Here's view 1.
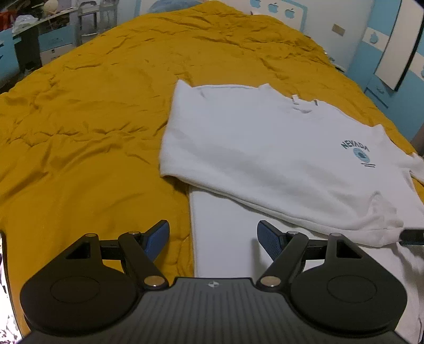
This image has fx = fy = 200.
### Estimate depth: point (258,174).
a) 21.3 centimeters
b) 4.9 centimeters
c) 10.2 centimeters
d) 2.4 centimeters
a

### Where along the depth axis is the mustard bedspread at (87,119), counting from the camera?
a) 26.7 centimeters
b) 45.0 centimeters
a

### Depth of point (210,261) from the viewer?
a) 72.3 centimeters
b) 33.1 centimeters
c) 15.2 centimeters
c

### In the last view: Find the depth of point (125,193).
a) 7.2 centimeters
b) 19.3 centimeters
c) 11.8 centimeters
b

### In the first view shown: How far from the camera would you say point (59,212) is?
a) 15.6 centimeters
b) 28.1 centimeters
a

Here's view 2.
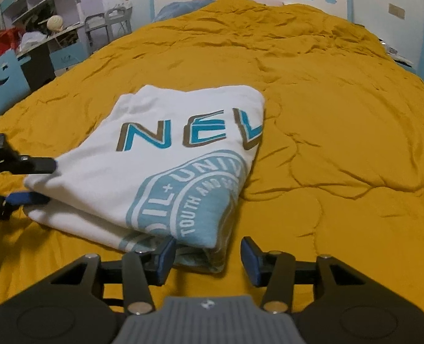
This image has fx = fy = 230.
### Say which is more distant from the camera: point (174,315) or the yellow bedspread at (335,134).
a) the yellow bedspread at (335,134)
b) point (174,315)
a

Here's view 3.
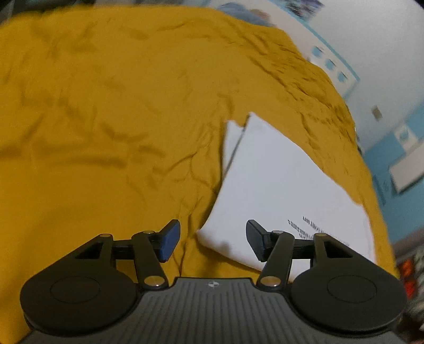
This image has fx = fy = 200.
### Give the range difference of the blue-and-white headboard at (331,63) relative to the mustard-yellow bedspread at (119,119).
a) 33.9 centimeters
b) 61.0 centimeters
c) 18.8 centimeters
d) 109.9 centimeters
d

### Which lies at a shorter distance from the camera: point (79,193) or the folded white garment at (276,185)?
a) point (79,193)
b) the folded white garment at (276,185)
a

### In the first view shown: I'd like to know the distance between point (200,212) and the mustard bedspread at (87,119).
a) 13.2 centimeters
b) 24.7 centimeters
b

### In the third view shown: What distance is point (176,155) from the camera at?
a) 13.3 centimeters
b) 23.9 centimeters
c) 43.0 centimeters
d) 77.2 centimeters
b

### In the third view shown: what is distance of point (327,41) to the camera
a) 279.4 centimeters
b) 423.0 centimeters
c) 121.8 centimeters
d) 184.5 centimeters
c

